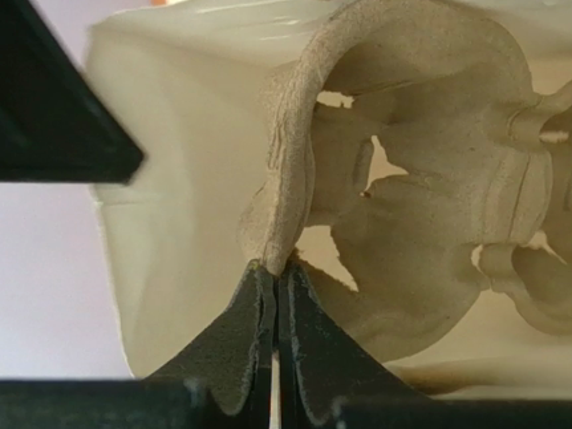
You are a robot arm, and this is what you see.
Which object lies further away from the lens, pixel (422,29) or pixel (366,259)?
Pixel (366,259) is more distant.
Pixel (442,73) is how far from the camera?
Depth: 0.155 m.
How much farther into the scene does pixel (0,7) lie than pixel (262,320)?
0.034 m behind.
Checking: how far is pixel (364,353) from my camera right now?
Pixel (364,353) sits about 0.089 m away.
